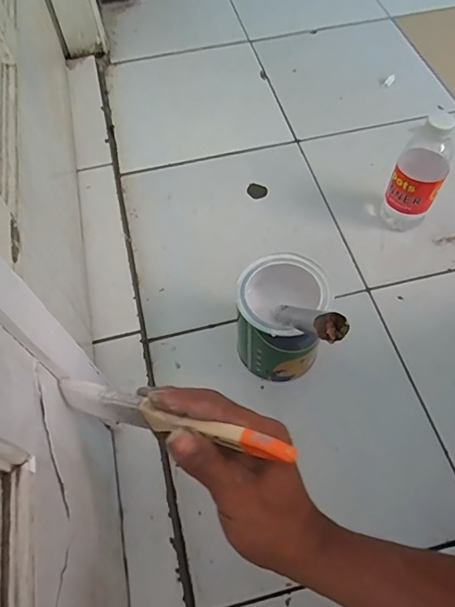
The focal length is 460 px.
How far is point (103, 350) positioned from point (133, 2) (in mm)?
886

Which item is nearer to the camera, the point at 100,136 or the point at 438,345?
the point at 438,345

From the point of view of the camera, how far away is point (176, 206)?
69.8 cm

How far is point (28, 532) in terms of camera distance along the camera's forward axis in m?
0.259

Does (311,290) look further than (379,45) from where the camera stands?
No

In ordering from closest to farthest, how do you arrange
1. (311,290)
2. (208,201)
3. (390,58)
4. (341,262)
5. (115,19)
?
(311,290) < (341,262) < (208,201) < (390,58) < (115,19)

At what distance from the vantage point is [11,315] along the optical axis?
277mm

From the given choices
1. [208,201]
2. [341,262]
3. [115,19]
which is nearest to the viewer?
[341,262]

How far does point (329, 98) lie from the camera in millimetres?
845

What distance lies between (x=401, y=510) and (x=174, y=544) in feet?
0.787

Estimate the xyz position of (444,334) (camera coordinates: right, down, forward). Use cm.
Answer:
(27.1, 3.9, 57.4)

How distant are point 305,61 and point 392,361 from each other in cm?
62.3

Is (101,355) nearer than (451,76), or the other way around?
(101,355)

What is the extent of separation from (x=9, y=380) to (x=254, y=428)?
0.504 feet

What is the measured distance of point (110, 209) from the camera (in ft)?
2.205

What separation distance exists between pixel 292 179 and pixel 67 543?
59.2cm

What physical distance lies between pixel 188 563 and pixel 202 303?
0.299 metres

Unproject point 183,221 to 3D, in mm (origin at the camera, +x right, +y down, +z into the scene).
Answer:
(-66, -122, 685)

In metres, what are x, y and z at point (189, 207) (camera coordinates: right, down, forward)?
(-0.058, -0.147, 0.699)

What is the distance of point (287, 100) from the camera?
846 millimetres

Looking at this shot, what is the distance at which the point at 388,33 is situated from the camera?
35.83 inches

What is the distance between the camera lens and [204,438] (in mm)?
301

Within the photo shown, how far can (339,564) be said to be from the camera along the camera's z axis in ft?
0.954
